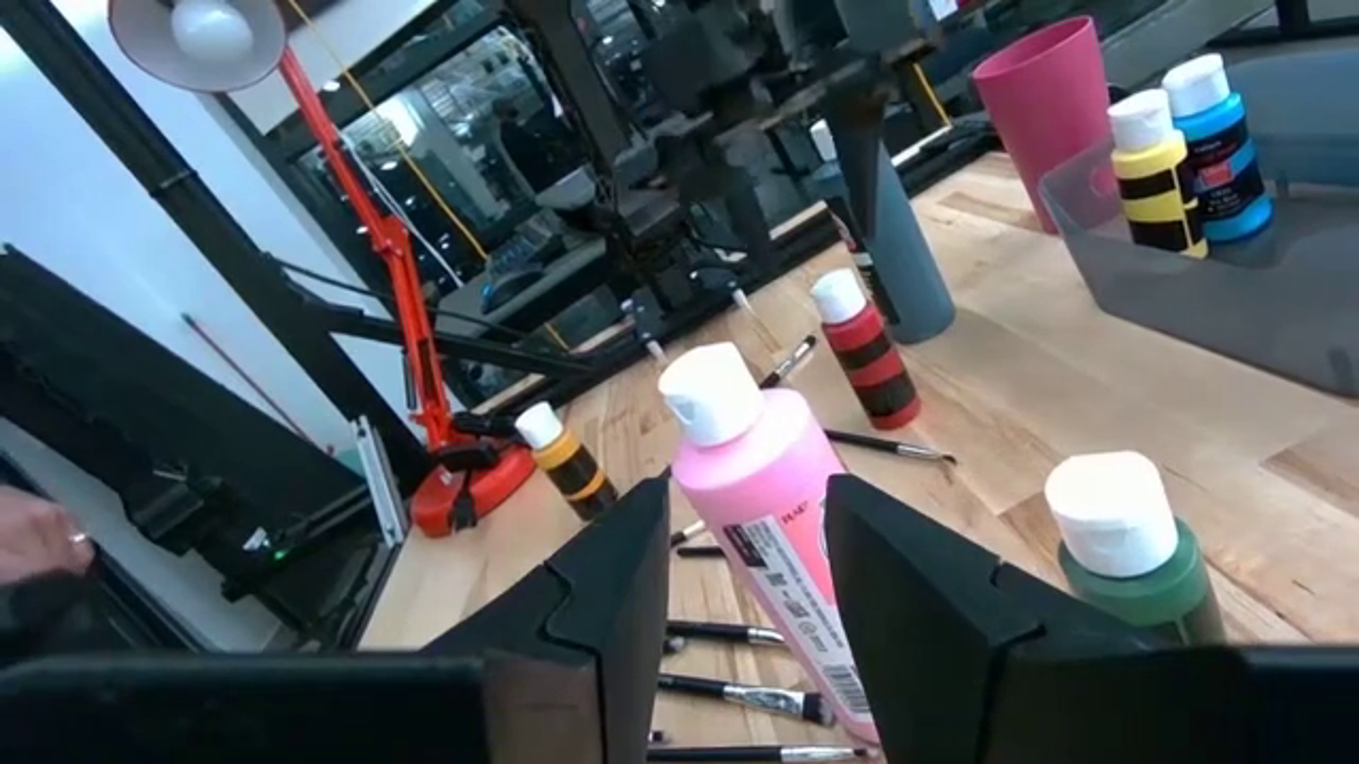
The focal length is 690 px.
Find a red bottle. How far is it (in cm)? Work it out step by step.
Position in the image: (852, 319)
Endpoints: (839, 361), (889, 338)
Size in the image = √((889 - 839)² + (361 - 338)²) = 55 px
Actual size ≈ 3.2 cm
Depth = focal length · actual size / size in the image = 690 · 3.2 / 55 = 40.1 cm
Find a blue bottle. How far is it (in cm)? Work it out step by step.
Position in the image: (1234, 202)
Endpoints: (1192, 60), (1243, 236)
Size in the image = √((1243 - 1192)² + (236 - 60)²) = 183 px
Actual size ≈ 10.3 cm
Depth = focal length · actual size / size in the image = 690 · 10.3 / 183 = 38.8 cm
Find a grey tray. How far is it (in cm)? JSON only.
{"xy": [1258, 304], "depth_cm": 28.9}
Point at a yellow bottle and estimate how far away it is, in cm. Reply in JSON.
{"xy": [1154, 170], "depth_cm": 38.0}
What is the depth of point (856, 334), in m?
0.397
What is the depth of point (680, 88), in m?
0.320
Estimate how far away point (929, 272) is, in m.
0.478
